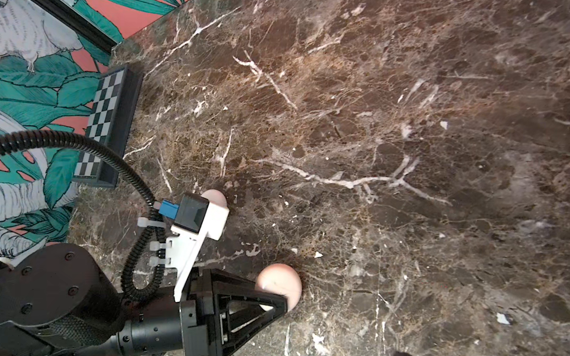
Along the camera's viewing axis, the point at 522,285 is 8.5 inches out.
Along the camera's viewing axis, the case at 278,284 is 10.5 inches out.
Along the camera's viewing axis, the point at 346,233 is 11.3 inches out.
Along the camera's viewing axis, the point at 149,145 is 20.2 inches out.
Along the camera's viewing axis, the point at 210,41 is 19.9 inches out.
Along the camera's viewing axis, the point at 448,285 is 9.3 inches out.
